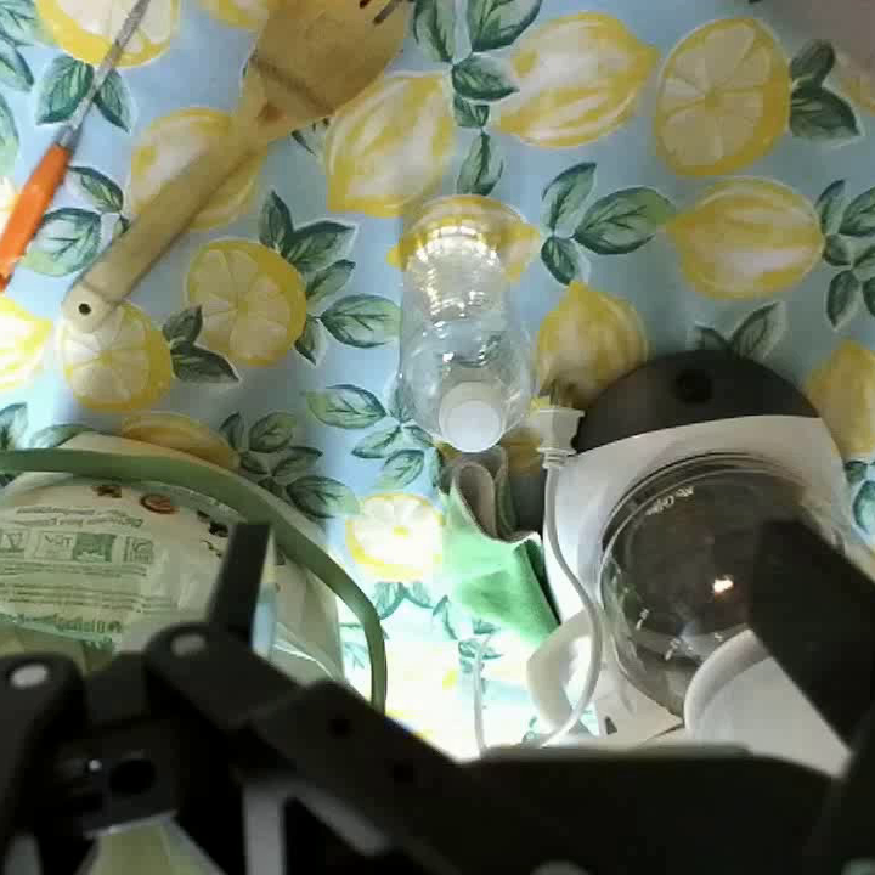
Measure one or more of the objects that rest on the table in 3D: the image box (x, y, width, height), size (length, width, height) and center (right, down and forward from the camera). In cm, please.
1. clear plastic bottle: [400, 227, 134, 225], [5.5, 4.4, 18.8], [1.0, -5.9, 45.2] cm

